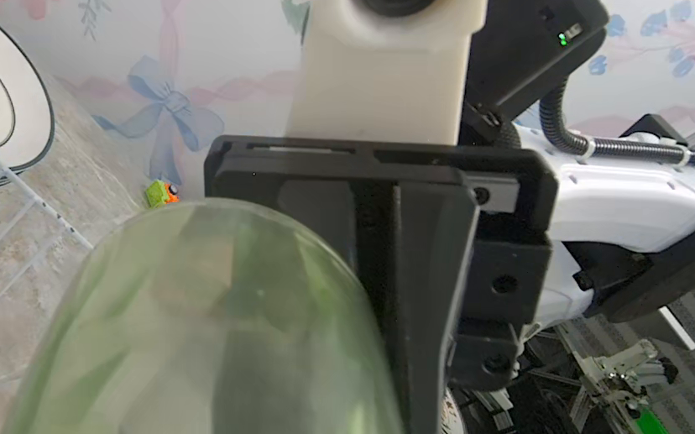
point-to-point distance the spot at pixel [561, 307]–the spot at pixel [478, 268] (cm): 35.5
point-to-point distance the spot at pixel [636, 114]–the spot at pixel [42, 127] (cm): 67.2
point-to-point distance the spot at pixel [2, 35]–the spot at pixel [229, 107] (cm): 30.2
the spot at pixel [561, 307] depth value (cm): 52.3
the spot at pixel [636, 114] camera range (cm): 77.8
lens-to-spot at pixel [2, 35] distance (cm): 47.1
distance camera to the spot at pixel [42, 127] (cm): 46.7
farther object (the spot at pixel [229, 107] | the spot at pixel [255, 161]): spot at pixel [229, 107]
